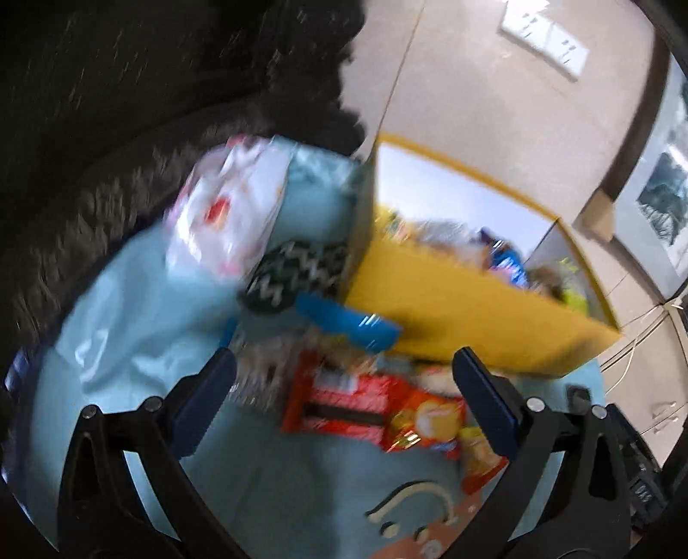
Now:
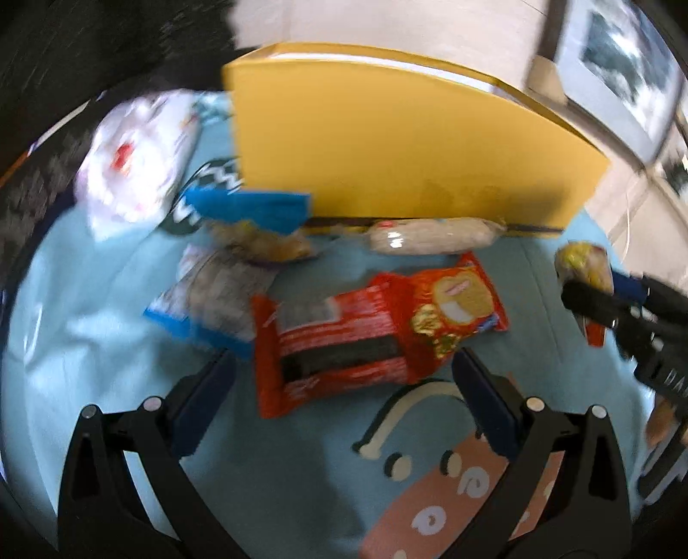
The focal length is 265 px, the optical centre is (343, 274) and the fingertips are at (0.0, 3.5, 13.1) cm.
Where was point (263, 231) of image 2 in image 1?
[353, 347]
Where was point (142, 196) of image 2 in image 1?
[229, 259]
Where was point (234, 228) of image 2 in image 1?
[328, 336]
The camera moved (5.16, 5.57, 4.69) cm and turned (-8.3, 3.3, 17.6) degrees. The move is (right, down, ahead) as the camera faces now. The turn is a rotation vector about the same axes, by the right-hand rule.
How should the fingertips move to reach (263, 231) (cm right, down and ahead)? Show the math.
Match in image 1: (353, 347)
Lens distortion: small
Corrected for the turn = (353, 347) rotated by (8.3, -3.3, -17.6) degrees = (353, 304)
Parallax in x = 353 - 263 = 90 px
Pixels from centre = 353 - 343 = 10 px
Depth = (focal length * move right - pixels from centre * move ahead) / parallax = (265 * 5.16 - 10 * 4.69) / 90 = (1367.4 - 46.9) / 90 = 1320.5 / 90 = 14.7 cm
Right of the camera ~ -4.6 cm
Down from the camera ~ -2.4 cm
From the fingertips = (right, down, depth) - fingertips = (-4.6, -2.4, 14.7) - (0.0, 3.5, 13.1) = (-4.6, -5.9, 1.6) cm
Is that point where the fingertips would close? no
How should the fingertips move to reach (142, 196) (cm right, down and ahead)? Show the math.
Match in image 1: (229, 259)
Lens distortion: too large to triangulate
Depth by eye ~ 16.9 cm
Right of the camera ~ -17.0 cm
Down from the camera ~ -6.5 cm
From the fingertips = (right, down, depth) - fingertips = (-17.0, -6.5, 16.9) - (0.0, 3.5, 13.1) = (-17.0, -10.0, 3.8) cm
Is that point where the fingertips would close? no
